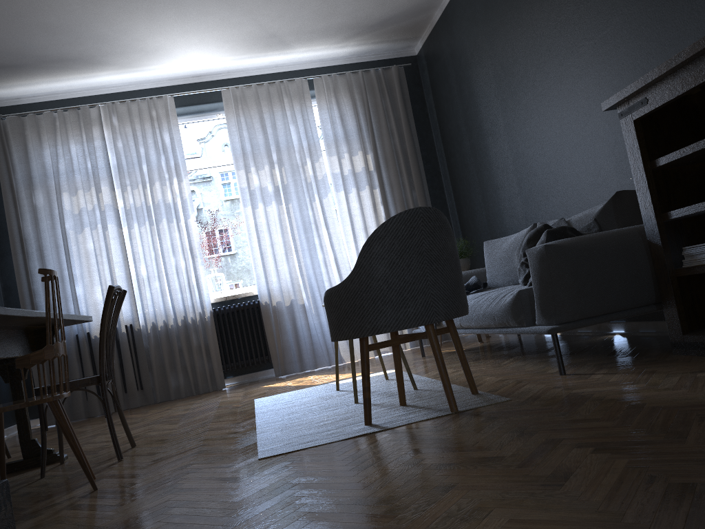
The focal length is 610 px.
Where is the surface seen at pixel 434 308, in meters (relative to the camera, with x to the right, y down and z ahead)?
(0.32, 0.13, 2.40)

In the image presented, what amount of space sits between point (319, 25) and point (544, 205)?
103 inches

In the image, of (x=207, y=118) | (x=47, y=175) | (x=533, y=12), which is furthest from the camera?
(x=207, y=118)

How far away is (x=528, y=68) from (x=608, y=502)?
3658mm

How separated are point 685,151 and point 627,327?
151 cm

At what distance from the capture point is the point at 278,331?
5641mm

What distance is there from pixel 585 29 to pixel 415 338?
2241 mm

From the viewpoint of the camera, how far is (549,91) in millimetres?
4045

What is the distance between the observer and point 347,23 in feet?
18.0

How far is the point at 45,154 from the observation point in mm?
5525

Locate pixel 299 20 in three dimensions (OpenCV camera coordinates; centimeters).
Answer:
(-45, -218, 524)

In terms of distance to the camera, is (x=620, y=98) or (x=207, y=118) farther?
(x=207, y=118)

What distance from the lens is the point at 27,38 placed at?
4.68 m

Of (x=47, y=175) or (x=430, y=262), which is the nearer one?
(x=430, y=262)

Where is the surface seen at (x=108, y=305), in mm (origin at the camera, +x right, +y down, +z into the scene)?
(-1153, 147, 2884)

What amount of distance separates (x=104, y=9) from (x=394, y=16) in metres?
2.47

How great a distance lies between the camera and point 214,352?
18.2 feet

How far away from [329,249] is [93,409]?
8.32ft

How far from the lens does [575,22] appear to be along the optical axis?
363 centimetres

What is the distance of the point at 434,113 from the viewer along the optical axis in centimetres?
616

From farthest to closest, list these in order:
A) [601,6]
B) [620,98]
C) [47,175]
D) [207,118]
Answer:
1. [207,118]
2. [47,175]
3. [601,6]
4. [620,98]

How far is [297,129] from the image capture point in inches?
230
